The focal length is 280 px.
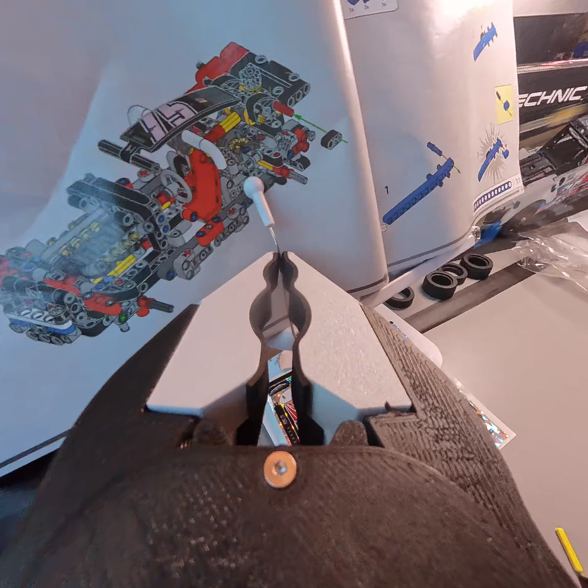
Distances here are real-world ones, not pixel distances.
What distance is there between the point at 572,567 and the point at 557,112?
1.500ft

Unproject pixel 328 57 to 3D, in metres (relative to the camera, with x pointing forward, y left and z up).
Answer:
(0.129, -0.017, 0.116)

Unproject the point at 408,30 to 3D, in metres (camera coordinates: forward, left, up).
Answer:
(0.160, -0.068, 0.158)

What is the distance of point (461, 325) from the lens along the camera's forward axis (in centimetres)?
38.4

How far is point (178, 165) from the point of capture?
0.12m

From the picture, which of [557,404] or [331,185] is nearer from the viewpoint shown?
[331,185]

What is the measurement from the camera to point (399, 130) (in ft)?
0.57

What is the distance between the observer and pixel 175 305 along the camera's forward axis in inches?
5.31

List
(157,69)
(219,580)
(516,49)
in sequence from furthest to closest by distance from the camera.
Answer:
(516,49) → (157,69) → (219,580)

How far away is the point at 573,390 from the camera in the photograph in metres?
0.32

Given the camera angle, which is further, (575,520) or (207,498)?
(575,520)

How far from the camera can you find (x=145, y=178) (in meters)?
0.12

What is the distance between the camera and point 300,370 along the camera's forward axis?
0.07m

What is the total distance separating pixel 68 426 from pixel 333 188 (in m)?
0.17

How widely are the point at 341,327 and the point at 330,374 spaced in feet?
0.06

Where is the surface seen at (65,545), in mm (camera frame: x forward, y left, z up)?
(42, 34, -37)

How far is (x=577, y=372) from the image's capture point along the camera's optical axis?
13.06 inches

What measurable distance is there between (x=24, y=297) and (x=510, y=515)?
16.3 cm

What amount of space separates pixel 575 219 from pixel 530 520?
24.60 inches

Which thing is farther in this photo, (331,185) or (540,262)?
(540,262)

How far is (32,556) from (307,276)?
0.313ft

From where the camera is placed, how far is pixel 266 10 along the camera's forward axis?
0.12 metres

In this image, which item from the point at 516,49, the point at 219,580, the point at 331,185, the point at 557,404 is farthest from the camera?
the point at 516,49
